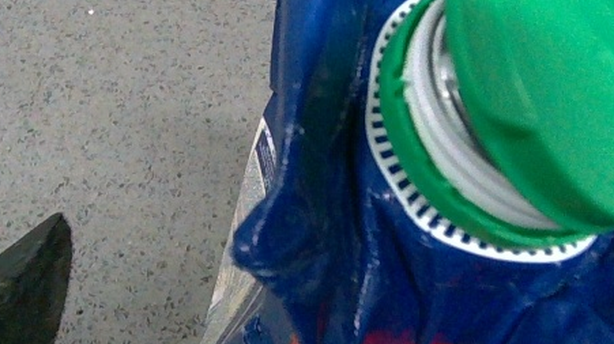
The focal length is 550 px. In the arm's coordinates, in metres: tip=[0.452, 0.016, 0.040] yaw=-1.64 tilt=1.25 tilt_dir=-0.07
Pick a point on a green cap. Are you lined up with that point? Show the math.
Green cap: at (561, 48)
Going straight down, the gripper lands at: (294, 236)
Gap right in the picture ≈ 0.016 m
Gap up in the picture ≈ -0.016 m, ignoring height (the point only appears above the landing spot because of the viewpoint)
Picture right, in the arm's axes = (cos(yaw), sin(yaw)) = (cos(-1.64), sin(-1.64)) = (-0.069, -0.998)
Picture up, in the arm's axes = (-sin(yaw), cos(yaw)) = (0.998, -0.069)
Move = gap right × picture right + gap up × picture up = 0.016 × (-0.069, -0.998) + (-0.016) × (0.998, -0.069) = (-0.017, -0.015) m
New position = tip + move = (0.452, 0.016) + (-0.017, -0.015) = (0.435, 0.001) m
Length of the move = √((-0.017)² + (-0.015)²) = 0.023 m
Lined up (within 0.02 m)? 0.023 ≥ 0.02, so no
